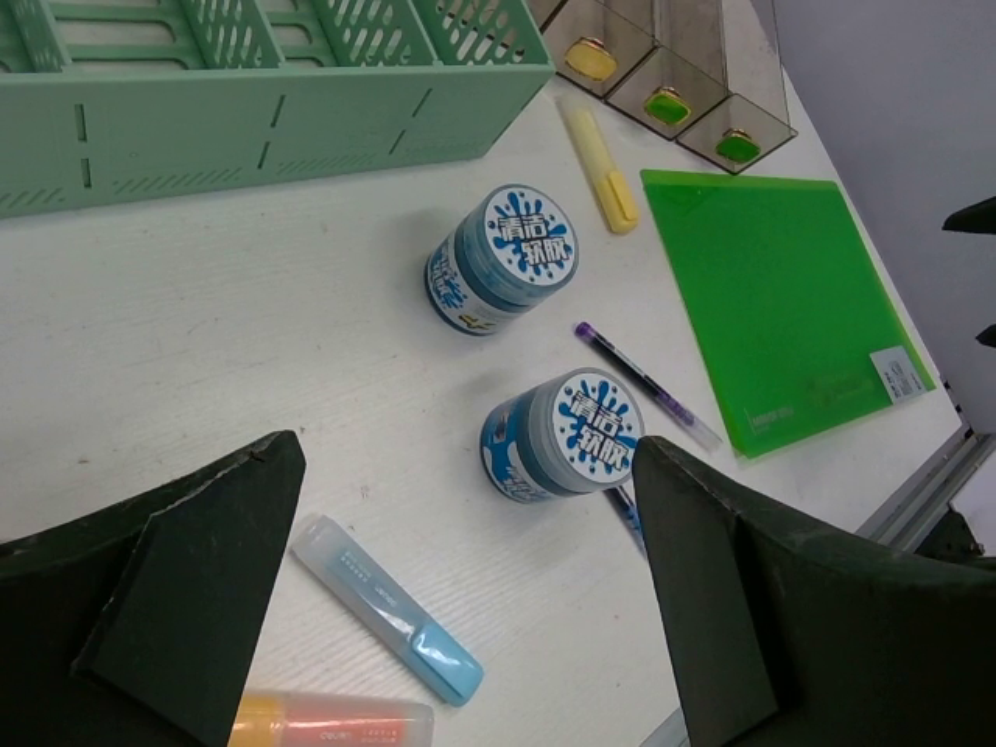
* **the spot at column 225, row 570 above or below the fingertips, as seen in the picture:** below
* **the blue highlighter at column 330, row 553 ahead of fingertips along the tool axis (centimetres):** 3.9
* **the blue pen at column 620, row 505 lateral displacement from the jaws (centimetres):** 9.1 to the right
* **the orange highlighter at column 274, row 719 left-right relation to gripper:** left
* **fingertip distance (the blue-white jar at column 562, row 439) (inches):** 6.3
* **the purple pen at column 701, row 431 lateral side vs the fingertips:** right
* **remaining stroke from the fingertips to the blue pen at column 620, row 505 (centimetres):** 10.6
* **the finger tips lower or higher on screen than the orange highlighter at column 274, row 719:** higher
